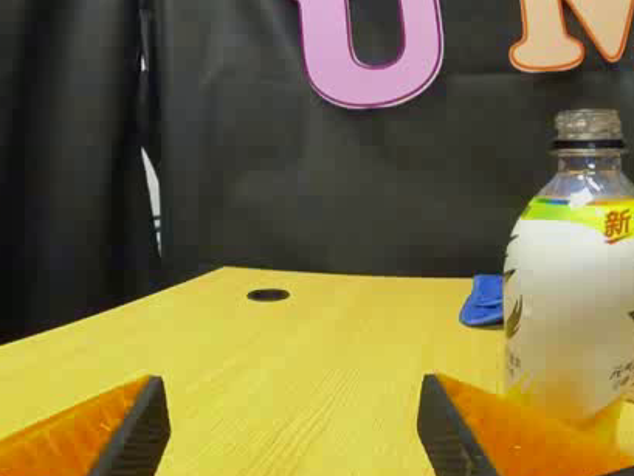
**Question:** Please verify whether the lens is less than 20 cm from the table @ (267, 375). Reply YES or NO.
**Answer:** NO

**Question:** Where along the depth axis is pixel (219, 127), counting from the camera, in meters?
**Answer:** 0.816 m

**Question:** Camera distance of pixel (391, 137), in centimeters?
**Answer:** 74.5 cm

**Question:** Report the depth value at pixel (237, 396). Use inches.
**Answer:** 15.5 in

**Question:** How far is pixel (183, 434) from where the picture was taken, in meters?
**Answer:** 0.329 m

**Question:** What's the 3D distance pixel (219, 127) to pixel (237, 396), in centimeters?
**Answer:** 56.7 cm

